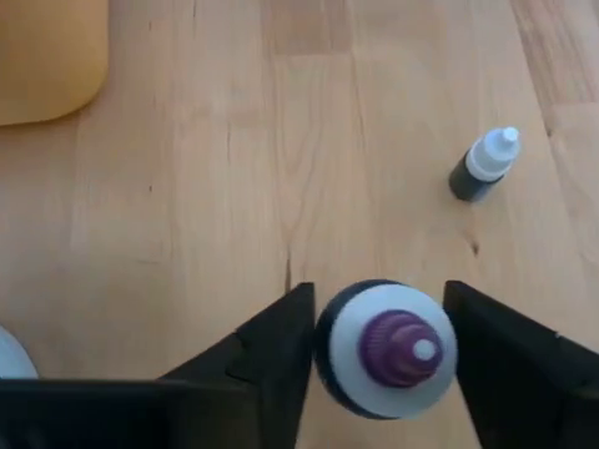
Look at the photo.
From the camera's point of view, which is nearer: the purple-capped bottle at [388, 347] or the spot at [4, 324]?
The purple-capped bottle at [388, 347]
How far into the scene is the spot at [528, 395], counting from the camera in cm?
6.0 cm
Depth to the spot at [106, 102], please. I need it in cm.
22.9 cm
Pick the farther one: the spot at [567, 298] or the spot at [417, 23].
The spot at [417, 23]
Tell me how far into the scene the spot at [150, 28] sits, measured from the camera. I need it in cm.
24.8 cm
